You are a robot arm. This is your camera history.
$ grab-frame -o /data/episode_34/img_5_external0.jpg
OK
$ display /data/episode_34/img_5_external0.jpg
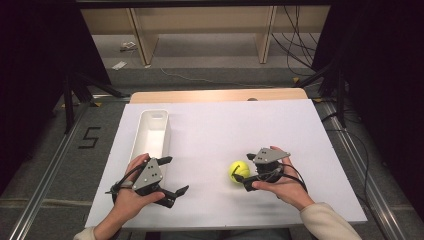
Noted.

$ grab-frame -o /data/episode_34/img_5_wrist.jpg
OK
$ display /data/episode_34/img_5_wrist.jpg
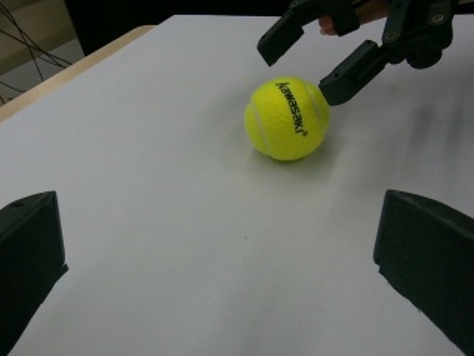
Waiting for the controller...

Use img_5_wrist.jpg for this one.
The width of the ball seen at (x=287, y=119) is 6.4 centimetres.
